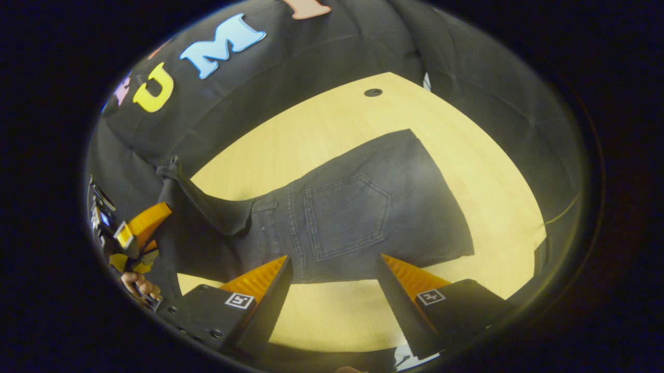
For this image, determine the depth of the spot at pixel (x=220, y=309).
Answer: 0.052 m
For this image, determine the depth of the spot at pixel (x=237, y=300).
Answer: 0.062 m
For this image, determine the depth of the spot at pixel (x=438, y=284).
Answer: 0.078 m
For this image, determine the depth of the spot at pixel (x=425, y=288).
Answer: 0.078 m
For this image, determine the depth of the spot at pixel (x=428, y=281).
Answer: 0.085 m
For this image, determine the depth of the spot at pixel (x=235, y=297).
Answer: 0.065 m
